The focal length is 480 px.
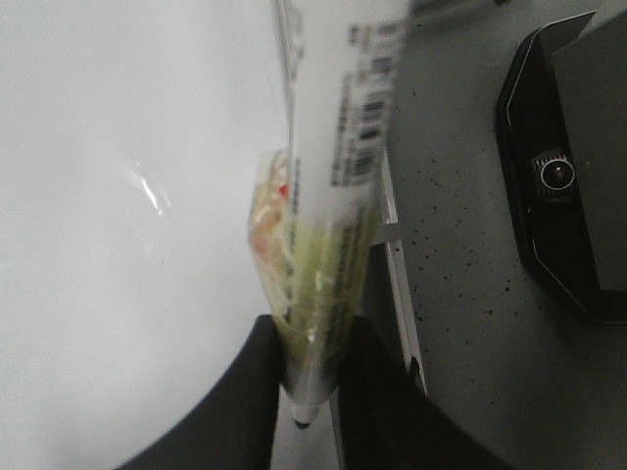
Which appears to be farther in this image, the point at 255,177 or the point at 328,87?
the point at 255,177

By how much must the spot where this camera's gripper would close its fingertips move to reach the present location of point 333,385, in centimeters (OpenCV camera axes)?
(0.5, 0.8, 0.2)

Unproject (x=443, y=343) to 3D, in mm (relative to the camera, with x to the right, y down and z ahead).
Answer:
(266, 263, 1001)

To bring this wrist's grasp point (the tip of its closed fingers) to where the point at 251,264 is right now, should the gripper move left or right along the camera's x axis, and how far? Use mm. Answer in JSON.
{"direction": "left", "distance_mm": 25}

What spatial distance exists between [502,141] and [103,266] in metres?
0.900

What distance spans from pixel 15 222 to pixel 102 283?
0.034 meters

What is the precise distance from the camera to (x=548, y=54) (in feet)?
2.780

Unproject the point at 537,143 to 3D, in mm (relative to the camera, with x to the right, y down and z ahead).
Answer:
(390, -126, 852)

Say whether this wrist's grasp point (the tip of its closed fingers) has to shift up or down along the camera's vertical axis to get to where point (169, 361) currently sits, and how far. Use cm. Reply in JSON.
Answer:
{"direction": "down", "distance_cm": 2.1}

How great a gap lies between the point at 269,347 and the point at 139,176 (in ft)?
0.364

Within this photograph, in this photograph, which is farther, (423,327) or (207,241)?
(423,327)

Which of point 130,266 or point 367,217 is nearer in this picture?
point 367,217

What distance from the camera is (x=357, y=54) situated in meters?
0.074

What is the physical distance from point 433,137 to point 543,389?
54.4cm

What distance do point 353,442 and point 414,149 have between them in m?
0.984

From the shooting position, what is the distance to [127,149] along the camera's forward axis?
0.181 meters

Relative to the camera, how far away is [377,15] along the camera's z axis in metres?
0.071

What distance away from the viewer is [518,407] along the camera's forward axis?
3.145 feet

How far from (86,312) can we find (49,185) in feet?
0.151

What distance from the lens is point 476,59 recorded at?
101.4 cm

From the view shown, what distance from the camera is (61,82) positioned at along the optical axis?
0.573 ft

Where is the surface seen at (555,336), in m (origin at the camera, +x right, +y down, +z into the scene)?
(0.466, 0.233, 0.941)

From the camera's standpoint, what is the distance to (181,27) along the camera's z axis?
0.641 ft

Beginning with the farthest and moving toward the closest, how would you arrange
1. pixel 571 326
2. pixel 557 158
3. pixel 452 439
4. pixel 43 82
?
pixel 571 326 > pixel 557 158 > pixel 43 82 > pixel 452 439

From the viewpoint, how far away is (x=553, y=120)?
2.724 ft

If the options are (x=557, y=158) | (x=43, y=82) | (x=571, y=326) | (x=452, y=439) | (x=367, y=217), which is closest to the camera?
(x=452, y=439)

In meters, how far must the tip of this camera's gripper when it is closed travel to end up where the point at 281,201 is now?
0.037
